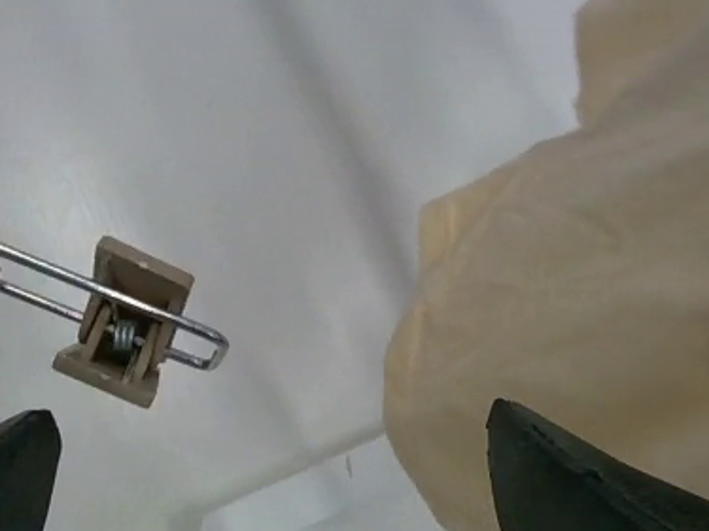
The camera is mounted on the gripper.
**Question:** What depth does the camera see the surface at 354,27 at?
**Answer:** 52.4 cm

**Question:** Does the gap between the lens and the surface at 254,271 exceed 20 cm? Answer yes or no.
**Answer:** yes

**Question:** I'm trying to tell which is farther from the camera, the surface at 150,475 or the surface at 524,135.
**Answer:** the surface at 524,135

